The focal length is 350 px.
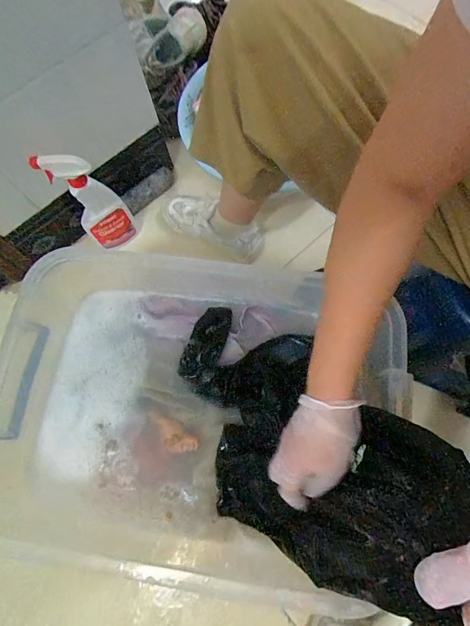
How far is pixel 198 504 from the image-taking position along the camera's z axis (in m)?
0.458

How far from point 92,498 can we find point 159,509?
0.088m

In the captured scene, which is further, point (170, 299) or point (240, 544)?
point (170, 299)

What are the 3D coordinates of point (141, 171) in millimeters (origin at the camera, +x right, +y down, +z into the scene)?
(-203, -307, 766)

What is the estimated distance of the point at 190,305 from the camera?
0.529 metres

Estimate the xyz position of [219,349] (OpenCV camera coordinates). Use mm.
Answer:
(-22, 52, 514)

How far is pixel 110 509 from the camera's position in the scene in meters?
0.452

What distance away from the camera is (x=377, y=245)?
298 millimetres

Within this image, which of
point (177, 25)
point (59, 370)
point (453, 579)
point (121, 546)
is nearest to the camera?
point (453, 579)

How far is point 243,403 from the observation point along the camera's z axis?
491 mm

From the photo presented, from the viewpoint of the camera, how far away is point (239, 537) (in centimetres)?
43.9

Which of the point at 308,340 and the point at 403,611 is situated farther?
the point at 308,340

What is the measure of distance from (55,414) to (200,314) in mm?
242

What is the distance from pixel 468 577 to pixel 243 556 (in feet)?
0.998

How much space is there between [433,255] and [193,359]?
34.7 cm

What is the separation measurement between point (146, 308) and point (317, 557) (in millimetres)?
374

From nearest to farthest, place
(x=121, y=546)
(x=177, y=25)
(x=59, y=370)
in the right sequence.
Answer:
1. (x=121, y=546)
2. (x=59, y=370)
3. (x=177, y=25)

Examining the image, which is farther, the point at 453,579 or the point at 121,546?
the point at 121,546

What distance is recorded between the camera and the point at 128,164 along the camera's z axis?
741 mm

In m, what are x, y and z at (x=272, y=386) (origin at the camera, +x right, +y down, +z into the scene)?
(0.053, 0.103, 0.494)

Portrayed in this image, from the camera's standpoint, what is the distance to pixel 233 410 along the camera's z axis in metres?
0.489

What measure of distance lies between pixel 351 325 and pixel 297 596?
0.880 ft

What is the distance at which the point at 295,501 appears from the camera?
1.237 feet
